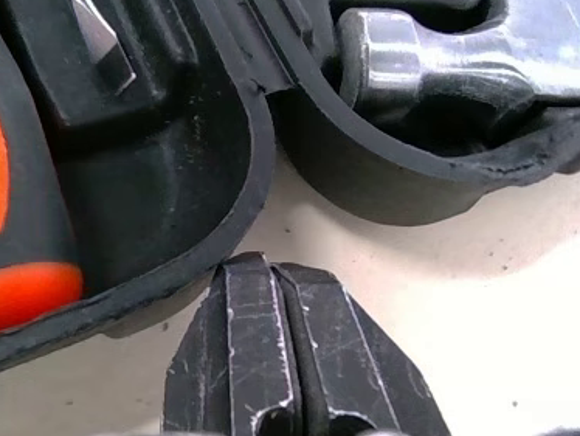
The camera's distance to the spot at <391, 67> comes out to 12.2 cm.
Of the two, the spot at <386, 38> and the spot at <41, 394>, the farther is the spot at <386, 38>.
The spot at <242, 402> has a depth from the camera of 6.4 cm.
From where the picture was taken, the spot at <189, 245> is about 10.8 cm away.
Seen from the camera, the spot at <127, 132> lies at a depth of 11.9 cm.
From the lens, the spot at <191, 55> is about 11.7 cm away.
